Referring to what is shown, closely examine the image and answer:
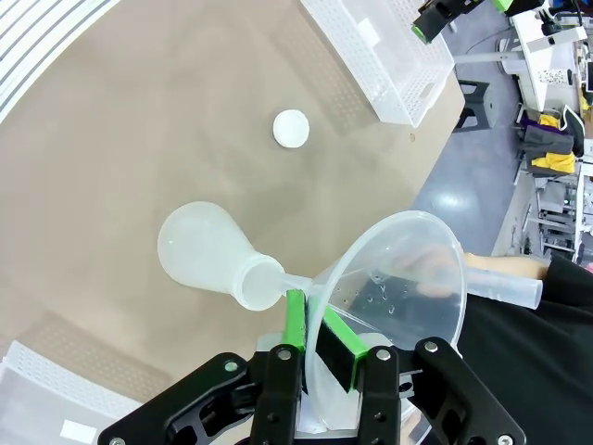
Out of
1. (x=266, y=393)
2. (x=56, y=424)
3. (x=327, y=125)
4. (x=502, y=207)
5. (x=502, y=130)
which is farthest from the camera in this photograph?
(x=502, y=207)

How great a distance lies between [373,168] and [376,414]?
531 mm

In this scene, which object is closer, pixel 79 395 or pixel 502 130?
pixel 79 395

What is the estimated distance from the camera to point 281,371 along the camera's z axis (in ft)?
0.31

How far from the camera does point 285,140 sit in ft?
1.48

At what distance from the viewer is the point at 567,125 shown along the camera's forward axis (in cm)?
260.3

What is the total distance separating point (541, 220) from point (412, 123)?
18.321 feet

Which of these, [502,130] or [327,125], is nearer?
[327,125]

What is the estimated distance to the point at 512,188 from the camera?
138.47 inches

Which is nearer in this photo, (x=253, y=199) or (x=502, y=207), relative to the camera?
(x=253, y=199)

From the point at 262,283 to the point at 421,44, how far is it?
56.8 cm

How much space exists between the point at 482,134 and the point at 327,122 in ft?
9.49

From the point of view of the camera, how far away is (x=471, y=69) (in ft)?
8.03

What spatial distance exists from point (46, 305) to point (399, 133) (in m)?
0.63

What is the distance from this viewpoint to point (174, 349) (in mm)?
410

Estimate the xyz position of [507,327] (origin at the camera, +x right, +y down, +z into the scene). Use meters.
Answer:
(0.340, 0.163, 0.457)

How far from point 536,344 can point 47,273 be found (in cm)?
66.8

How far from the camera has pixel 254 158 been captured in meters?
0.43

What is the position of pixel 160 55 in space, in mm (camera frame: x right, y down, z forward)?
(-160, -201, 336)

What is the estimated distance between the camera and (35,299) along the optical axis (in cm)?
29.2

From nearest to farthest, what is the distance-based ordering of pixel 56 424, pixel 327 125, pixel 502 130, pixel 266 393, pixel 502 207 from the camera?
pixel 266 393, pixel 56 424, pixel 327 125, pixel 502 130, pixel 502 207

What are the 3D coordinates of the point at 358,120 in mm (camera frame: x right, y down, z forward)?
(99, -176, 534)

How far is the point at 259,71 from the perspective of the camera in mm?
416
